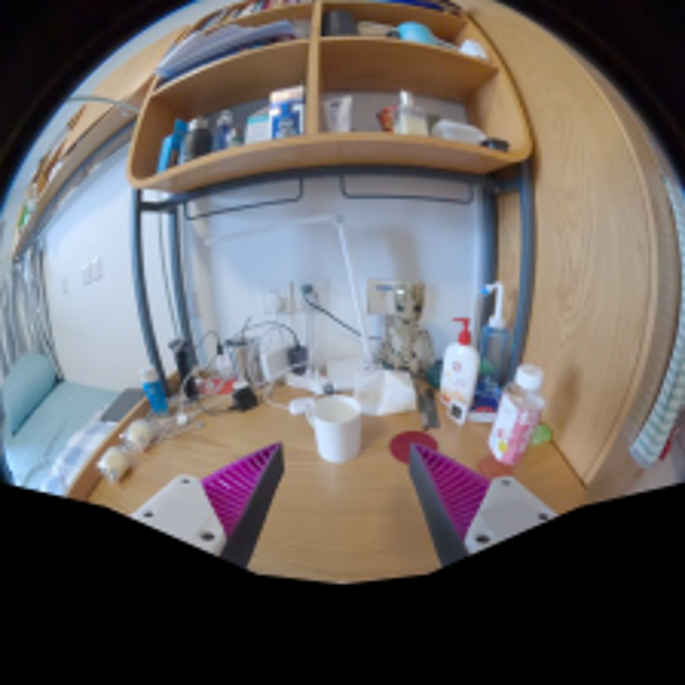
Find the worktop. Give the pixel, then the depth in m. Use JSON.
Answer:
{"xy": [307, 521], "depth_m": 0.300}

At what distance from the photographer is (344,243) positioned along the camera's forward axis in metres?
0.572

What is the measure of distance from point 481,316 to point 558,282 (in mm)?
292

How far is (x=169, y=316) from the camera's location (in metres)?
0.707

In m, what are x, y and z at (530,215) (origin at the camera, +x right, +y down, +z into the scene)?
(0.377, -0.253, 0.391)

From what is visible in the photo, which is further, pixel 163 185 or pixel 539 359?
pixel 539 359

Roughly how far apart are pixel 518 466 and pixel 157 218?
1.061 m

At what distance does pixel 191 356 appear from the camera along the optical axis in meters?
0.706

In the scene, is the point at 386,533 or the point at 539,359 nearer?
the point at 386,533

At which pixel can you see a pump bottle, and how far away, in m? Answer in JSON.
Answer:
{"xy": [463, 371], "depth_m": 0.481}

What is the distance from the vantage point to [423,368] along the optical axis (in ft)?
1.974

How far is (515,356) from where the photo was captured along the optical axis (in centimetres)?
50.8

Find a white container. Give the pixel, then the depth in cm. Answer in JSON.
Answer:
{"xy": [389, 389], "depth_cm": 52.3}

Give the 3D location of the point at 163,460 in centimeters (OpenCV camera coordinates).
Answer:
(-34.2, 22.6, 38.3)

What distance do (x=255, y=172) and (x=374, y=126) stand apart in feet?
1.049

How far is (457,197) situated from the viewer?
58.0 centimetres

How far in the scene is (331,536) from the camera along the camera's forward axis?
276 mm

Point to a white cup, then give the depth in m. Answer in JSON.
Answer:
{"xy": [334, 426], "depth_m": 0.375}

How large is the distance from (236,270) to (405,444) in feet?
1.899

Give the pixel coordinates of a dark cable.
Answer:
(282, 325)

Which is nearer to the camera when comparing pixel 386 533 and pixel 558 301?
pixel 386 533

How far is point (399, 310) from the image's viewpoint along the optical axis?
54.0 centimetres

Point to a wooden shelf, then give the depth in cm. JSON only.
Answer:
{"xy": [322, 160], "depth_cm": 42.4}
